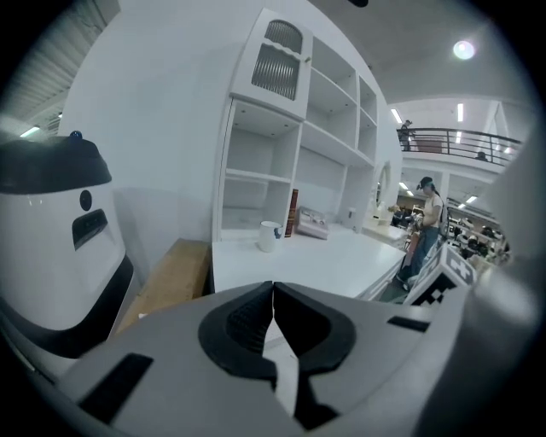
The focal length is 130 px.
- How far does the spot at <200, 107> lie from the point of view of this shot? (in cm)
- Around 47.9 cm.
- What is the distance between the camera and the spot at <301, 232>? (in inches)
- About 27.3 in.
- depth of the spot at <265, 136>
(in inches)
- Depth: 24.9 in.
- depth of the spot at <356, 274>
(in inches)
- The depth is 14.0 in.
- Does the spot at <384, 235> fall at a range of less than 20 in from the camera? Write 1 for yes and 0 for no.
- 0
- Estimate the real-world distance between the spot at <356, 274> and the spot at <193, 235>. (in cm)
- I'd say 76.9 cm.
